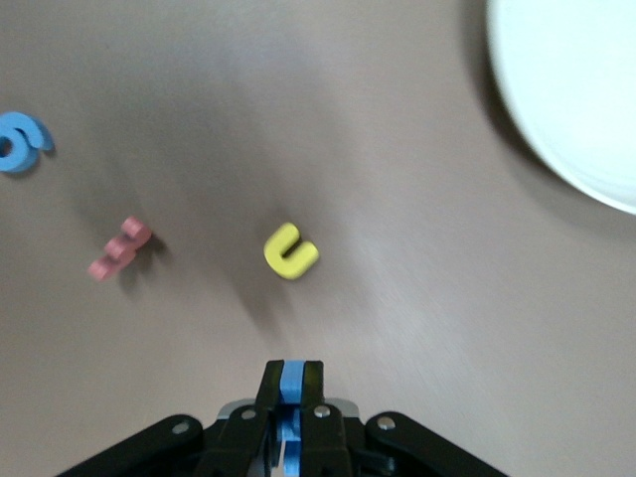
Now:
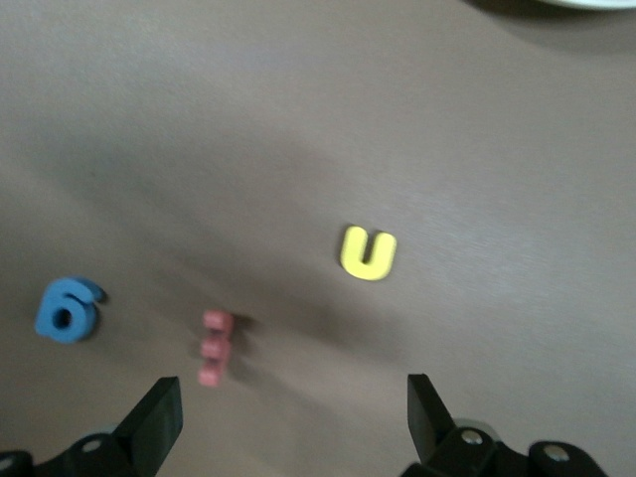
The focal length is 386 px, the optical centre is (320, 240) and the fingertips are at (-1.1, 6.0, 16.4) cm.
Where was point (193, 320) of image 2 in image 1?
[117, 218]
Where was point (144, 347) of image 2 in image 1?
[60, 214]
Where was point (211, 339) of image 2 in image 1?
[120, 241]
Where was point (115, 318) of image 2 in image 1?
[51, 176]
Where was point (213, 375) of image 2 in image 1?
[103, 270]
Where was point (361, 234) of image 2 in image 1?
[293, 233]
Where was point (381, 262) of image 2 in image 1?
[295, 265]
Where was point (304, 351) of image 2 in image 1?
[193, 295]
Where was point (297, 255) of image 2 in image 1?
[233, 219]
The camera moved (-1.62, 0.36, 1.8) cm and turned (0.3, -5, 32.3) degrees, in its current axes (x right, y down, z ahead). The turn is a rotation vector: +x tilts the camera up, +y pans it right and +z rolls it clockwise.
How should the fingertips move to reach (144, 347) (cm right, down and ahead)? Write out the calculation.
Same point in image 1: (60, 214)
Lens distortion: small, but there's too little parallax to triangulate reliably
Depth by eye: about 19.8 cm
Right of the camera = (x - centre x) * depth / focal length = (144 - 320) * 19.8 / 386 = -9.0 cm
Down from the camera = (y - centre y) * depth / focal length = (347 - 240) * 19.8 / 386 = 5.5 cm
From the fingertips = (right, down, depth) - fingertips = (-9.0, 5.5, 19.8) - (-1.1, 6.0, 16.4) = (-7.9, -0.5, 3.4) cm
Would the fingertips close on that exact spot? no
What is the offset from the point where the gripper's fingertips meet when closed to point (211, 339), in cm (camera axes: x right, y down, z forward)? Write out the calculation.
Same point in image 1: (120, 241)
Lens distortion: small
Corrected for the turn = (120, 241) rotated by (-0.3, 5, -32.3) degrees = (190, 337)
Shift in x = 190 - 211 = -21 px
Pixels from centre = 190 - 320 = -130 px
Depth = (focal length * move right - pixels from centre * move ahead) / shift = (386 * (-1.62) - (-130) * 1.8) / (-21) = (-625.32 - (-234)) / (-21) = -391.32 / (-21) = 18.6 cm
Right of the camera = (x - centre x) * depth / focal length = (211 - 320) * 18.6 / 386 = -5.3 cm
Down from the camera = (y - centre y) * depth / focal length = (339 - 240) * 18.6 / 386 = 4.8 cm
From the fingertips = (right, down, depth) - fingertips = (-5.3, 4.8, 18.6) - (-1.1, 6.0, 16.4) = (-4.2, -1.2, 2.2) cm
Would the fingertips close on that exact spot? no
